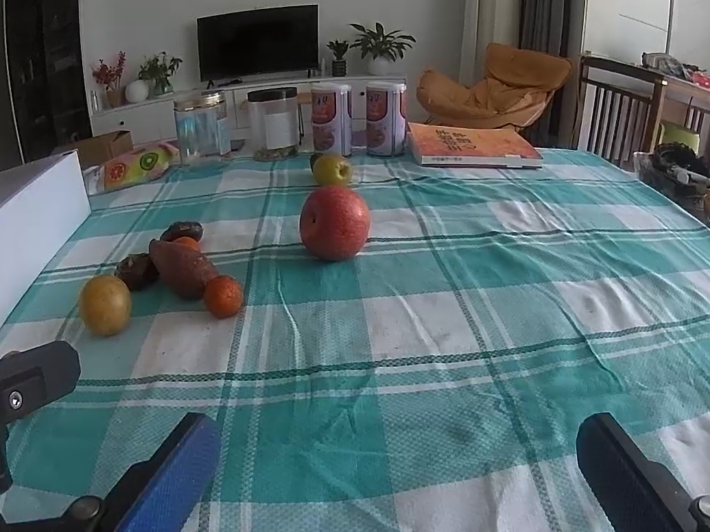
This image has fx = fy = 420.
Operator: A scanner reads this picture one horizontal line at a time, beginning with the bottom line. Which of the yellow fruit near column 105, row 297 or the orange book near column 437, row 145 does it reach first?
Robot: the yellow fruit
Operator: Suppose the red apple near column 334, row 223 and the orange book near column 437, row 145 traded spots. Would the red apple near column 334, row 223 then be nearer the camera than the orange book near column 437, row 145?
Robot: no
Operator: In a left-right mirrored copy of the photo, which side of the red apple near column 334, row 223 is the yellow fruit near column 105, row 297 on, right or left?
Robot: right
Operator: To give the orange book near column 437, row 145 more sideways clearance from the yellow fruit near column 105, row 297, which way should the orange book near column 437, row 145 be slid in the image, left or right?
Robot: right
